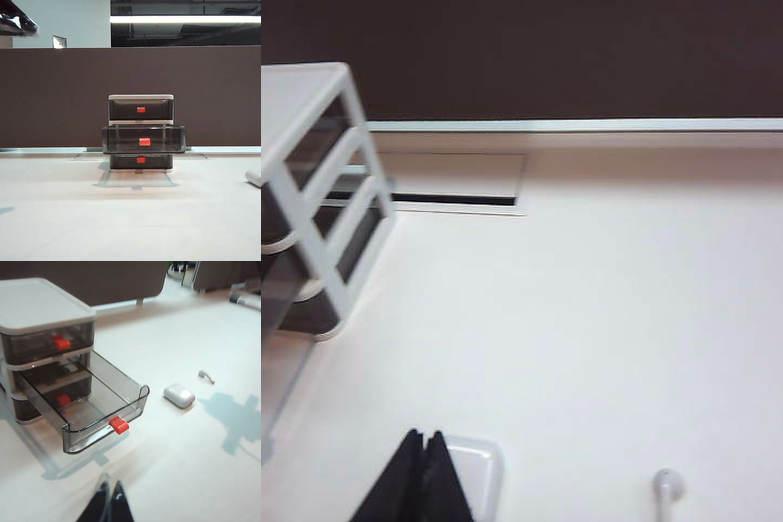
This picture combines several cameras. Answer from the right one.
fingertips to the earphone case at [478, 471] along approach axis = 5.2 inches.
